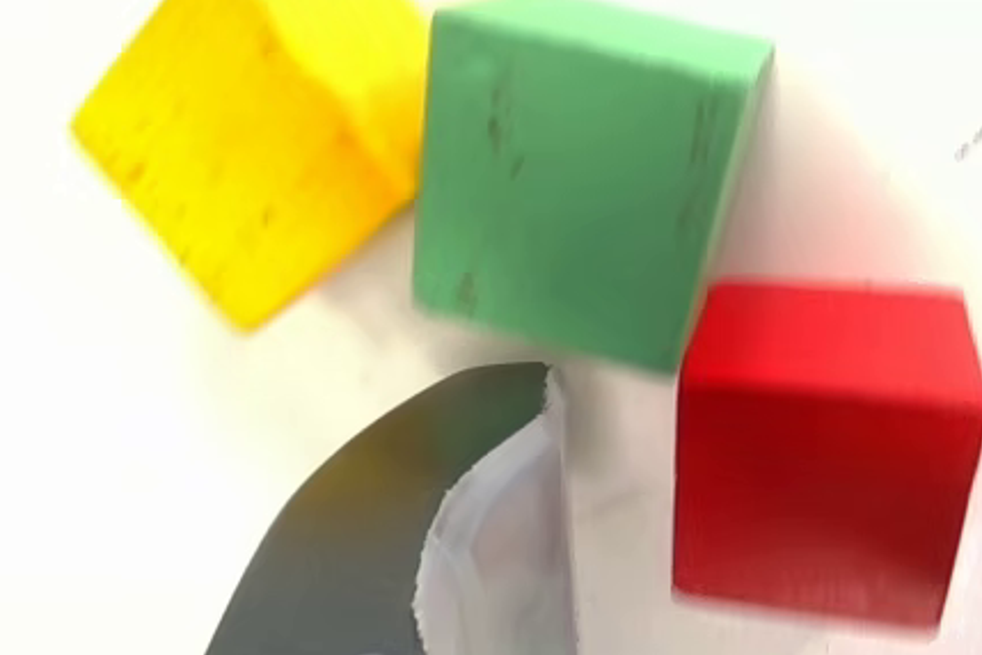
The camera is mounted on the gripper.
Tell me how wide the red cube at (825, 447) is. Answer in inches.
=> 1.6
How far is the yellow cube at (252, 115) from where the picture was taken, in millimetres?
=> 120
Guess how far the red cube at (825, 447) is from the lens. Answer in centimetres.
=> 12.1
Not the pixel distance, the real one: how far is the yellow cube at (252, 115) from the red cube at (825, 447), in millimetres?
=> 89
